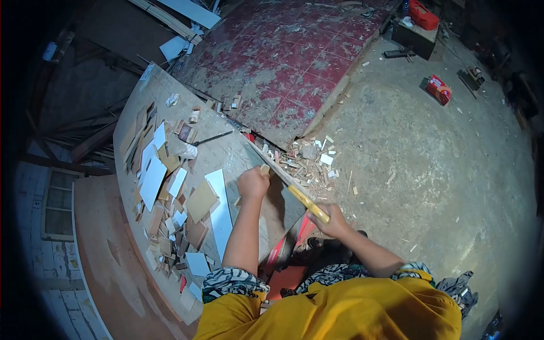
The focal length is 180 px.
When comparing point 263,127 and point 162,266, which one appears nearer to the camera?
point 162,266

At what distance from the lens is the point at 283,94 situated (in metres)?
1.317

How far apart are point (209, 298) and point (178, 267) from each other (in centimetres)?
67.4

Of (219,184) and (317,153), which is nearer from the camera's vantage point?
(219,184)

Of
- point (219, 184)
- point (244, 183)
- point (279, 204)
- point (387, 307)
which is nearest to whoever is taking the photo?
point (387, 307)

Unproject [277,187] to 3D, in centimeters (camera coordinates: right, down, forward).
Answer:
(-1.3, 3.8, 60.0)

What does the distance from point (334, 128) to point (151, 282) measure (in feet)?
6.652

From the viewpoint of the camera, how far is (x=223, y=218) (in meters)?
0.653

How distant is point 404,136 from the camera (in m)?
1.070

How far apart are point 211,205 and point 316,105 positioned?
1.004 meters

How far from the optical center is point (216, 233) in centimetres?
65.6

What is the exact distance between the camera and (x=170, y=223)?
2.421ft

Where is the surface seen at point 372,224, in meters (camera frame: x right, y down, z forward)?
(0.651, 0.353, 1.101)

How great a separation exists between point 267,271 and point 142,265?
46.73 inches

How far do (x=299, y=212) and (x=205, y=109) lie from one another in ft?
2.182

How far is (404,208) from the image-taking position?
3.349 feet

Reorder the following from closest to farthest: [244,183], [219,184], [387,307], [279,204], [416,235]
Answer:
[387,307], [244,183], [279,204], [219,184], [416,235]

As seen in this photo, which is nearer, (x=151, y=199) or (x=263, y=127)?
(x=151, y=199)

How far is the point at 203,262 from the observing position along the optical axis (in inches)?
25.34

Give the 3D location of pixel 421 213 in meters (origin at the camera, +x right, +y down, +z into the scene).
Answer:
(1.047, 0.284, 0.974)

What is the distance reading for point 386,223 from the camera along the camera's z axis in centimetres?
106.3

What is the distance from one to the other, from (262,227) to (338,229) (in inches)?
11.88

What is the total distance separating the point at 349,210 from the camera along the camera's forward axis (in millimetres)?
1171
